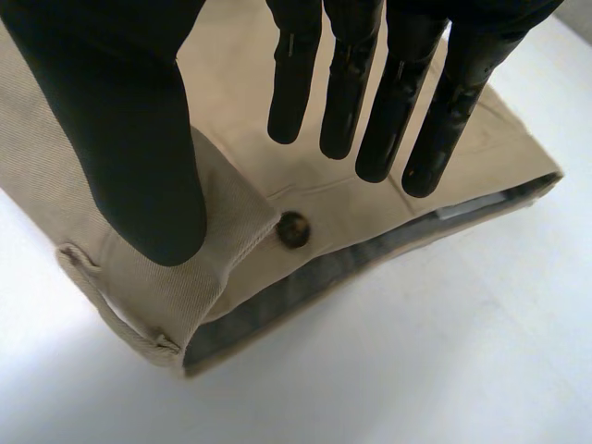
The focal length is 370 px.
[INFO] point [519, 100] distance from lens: 38cm
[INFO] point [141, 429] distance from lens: 15cm
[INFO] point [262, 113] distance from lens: 25cm
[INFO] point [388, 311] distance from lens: 20cm
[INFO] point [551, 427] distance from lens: 20cm
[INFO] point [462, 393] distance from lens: 19cm
